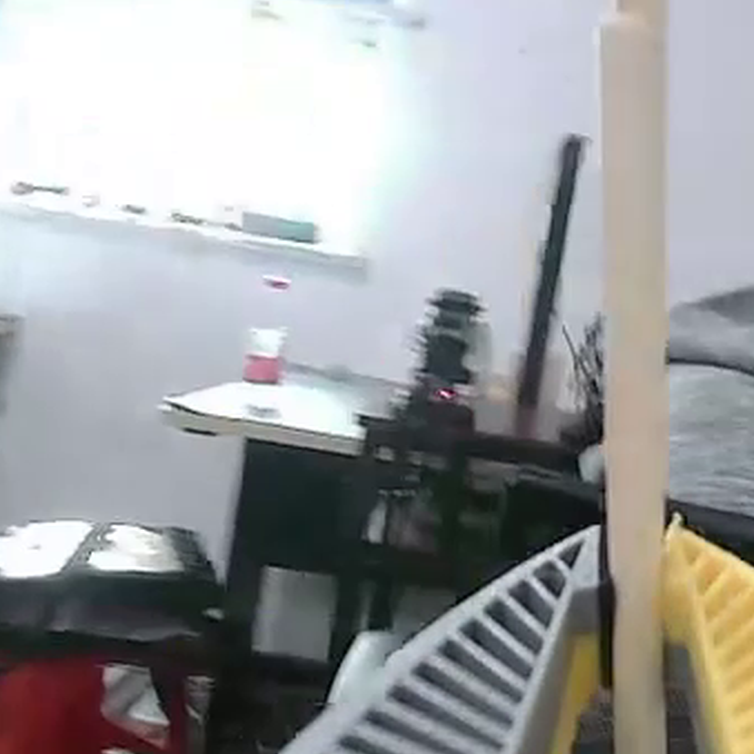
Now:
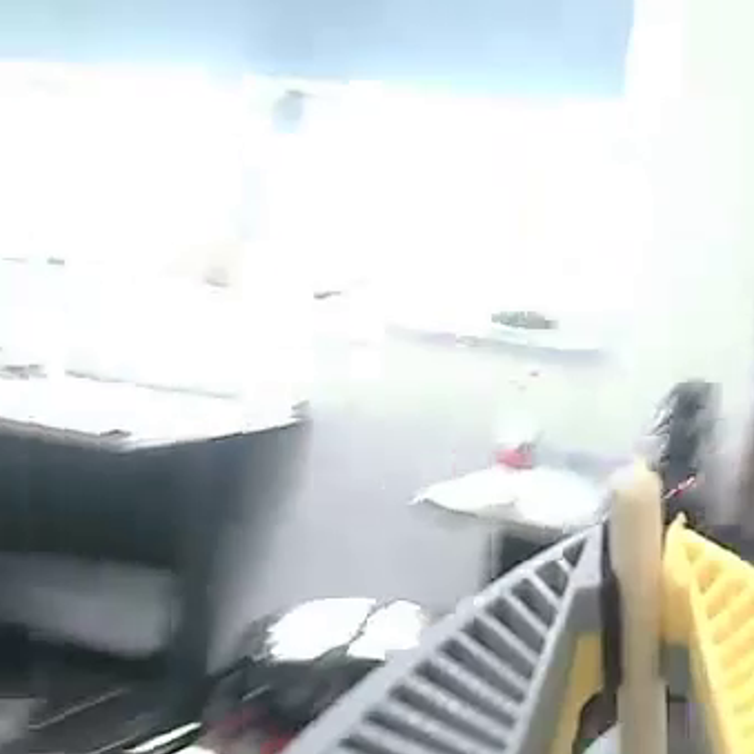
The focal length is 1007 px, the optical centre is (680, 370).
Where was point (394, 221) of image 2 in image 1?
[114, 105]
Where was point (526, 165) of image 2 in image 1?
[270, 49]
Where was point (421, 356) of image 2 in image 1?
[151, 260]
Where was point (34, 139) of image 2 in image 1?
out of view
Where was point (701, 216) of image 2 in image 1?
[470, 115]
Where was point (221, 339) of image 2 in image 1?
out of view
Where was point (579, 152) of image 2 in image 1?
[332, 37]
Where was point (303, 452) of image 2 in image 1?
[11, 367]
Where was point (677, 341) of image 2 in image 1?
[445, 247]
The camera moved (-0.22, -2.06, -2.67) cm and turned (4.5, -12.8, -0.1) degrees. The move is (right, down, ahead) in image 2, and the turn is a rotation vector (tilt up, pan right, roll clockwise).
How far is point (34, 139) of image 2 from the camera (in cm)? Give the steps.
Same point in image 1: out of view, so can't triangulate
Depth by eye ≈ 224.9 cm
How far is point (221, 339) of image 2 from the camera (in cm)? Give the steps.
Same point in image 1: out of view, so can't triangulate
Depth by eye ≈ 217.2 cm
